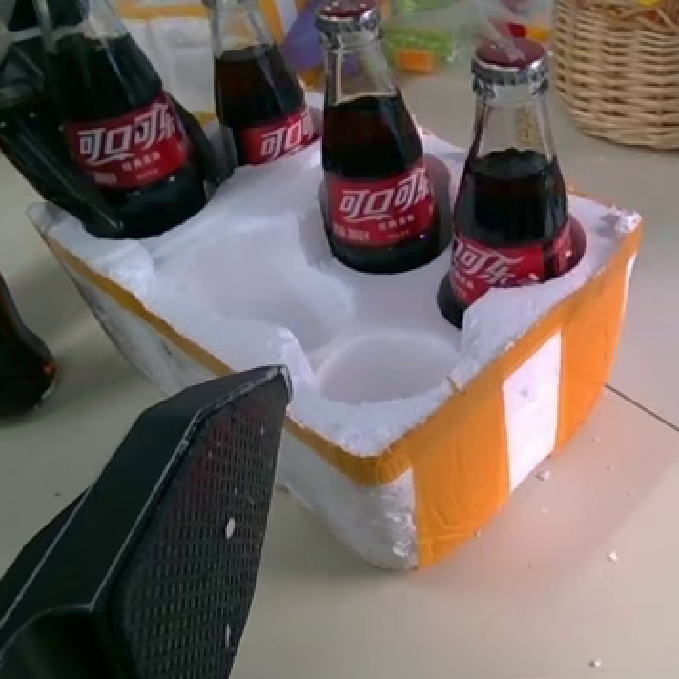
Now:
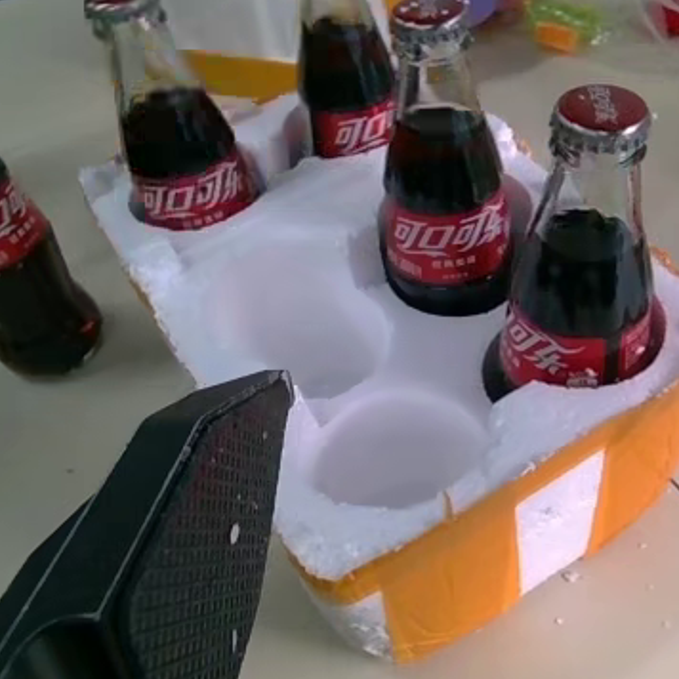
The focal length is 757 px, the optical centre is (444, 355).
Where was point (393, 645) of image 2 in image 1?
[419, 539]
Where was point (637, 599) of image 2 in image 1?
[604, 478]
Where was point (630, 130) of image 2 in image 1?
[535, 64]
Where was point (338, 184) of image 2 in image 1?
[276, 181]
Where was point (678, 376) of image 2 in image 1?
[604, 263]
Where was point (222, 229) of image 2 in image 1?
[183, 230]
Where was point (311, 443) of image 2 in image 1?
[312, 383]
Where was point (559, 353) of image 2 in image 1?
[507, 265]
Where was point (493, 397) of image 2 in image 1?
[455, 318]
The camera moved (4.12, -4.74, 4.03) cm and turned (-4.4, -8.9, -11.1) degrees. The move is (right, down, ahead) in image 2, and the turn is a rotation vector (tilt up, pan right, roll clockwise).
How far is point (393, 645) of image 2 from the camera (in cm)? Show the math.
In image 1: (419, 539)
Lens distortion: small
With the camera's turn undone = (419, 539) rotated by (4.4, 8.9, 11.1) degrees = (507, 482)
Shift in y = 482 − 645 = -163 px
Pixels from centre = 482 − 355 = 127 px
Depth = (focal length × move down − pixels from centre × move ahead) / shift = (757 × (-4.74) − 127 × 4.03) / (-163) = (-3588.18 − 511.81) / (-163) = -4099.99 / (-163) = 25.2 cm
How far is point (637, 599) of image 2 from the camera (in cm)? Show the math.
In image 1: (604, 478)
Lens distortion: small
With the camera's turn undone = (604, 478) rotated by (4.4, 8.9, 11.1) degrees = (706, 464)
Shift in y = 464 − 599 = -135 px
Pixels from centre = 464 − 355 = 109 px
Depth = (focal length × move down − pixels from centre × move ahead) / shift = (757 × (-4.74) − 109 × 4.03) / (-135) = (-3588.18 − 439.27) / (-135) = -4027.45 / (-135) = 29.8 cm
